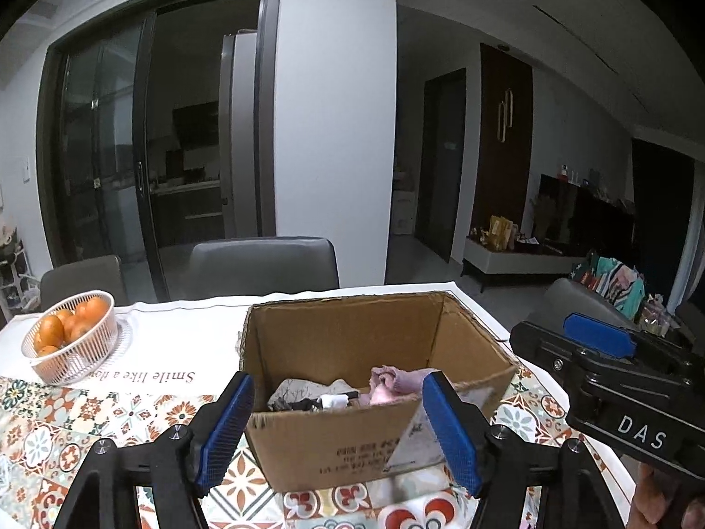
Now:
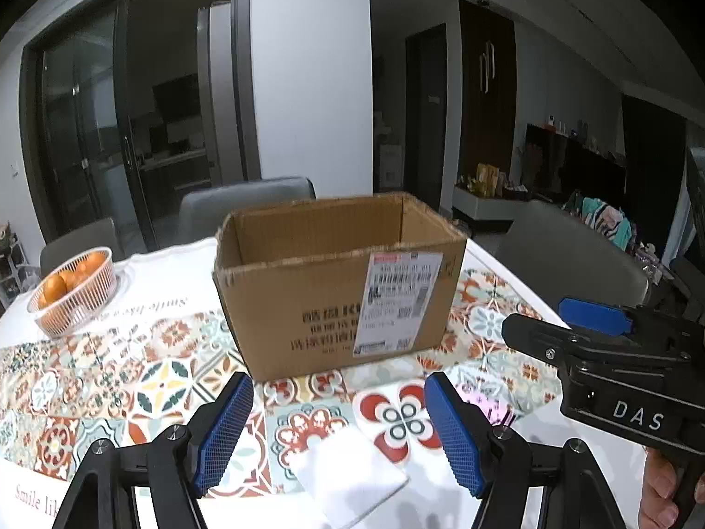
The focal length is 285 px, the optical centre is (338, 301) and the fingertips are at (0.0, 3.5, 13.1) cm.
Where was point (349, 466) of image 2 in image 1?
out of view
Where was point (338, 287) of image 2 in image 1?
[380, 427]
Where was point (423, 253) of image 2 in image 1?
[475, 390]
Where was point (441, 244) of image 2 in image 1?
[493, 378]
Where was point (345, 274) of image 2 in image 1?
[389, 416]
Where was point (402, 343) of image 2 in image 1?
[432, 459]
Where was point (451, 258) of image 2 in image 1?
[500, 388]
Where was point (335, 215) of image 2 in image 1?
[368, 313]
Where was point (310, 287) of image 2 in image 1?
[349, 429]
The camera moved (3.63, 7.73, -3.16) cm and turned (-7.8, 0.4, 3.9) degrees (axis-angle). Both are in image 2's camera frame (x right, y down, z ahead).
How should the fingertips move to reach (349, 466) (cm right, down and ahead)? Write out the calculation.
In image 1: out of view, so can't triangulate
Estimated depth ≈ 22.4 cm
Right of the camera ≈ 1.0 cm
Down from the camera ≈ 14.6 cm
From the fingertips = (right, down, depth) - fingertips = (1.0, 14.6, 22.4) - (0.0, 3.5, 13.1) = (1.0, 11.1, 9.3) cm
If I closed now, would that point be between the fingertips? no
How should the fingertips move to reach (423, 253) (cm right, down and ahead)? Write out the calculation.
In image 1: (475, 390)
Lens distortion: too large to triangulate
Estimated depth ≈ 24.1 cm
Right of the camera ≈ 7.5 cm
Down from the camera ≈ -4.3 cm
From the fingertips = (right, down, depth) - fingertips = (7.5, -4.3, 24.1) - (0.0, 3.5, 13.1) = (7.5, -7.8, 11.0) cm
If I closed now, would that point be between the fingertips? no
